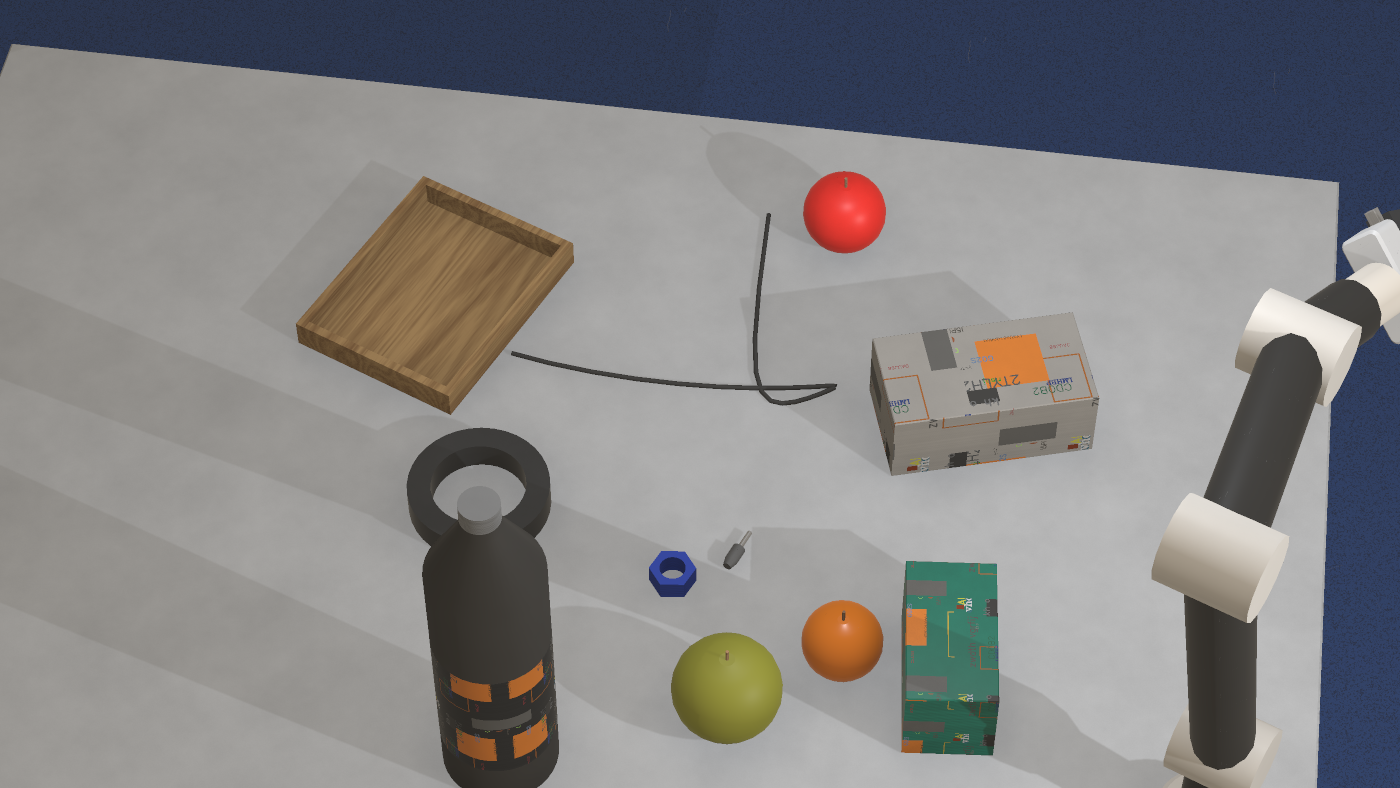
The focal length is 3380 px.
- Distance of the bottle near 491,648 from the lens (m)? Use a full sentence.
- The depth of the bottle near 491,648 is 2.37 m.
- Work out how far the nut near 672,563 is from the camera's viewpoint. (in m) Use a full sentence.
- The camera's distance to the nut near 672,563 comes out to 2.65 m.
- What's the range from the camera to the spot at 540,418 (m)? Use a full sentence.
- From the viewpoint of this photo, the spot at 540,418 is 2.75 m away.
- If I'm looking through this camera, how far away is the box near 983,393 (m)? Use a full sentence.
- The range from the camera to the box near 983,393 is 2.68 m.
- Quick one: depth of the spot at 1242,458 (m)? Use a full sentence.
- The spot at 1242,458 has a depth from the camera of 2.13 m.
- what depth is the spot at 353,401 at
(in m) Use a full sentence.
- By my estimate, the spot at 353,401 is 2.76 m from the camera.
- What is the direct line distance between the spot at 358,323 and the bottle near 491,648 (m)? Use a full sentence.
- Measured in 3D, the distance from the spot at 358,323 to the bottle near 491,648 is 0.52 m.
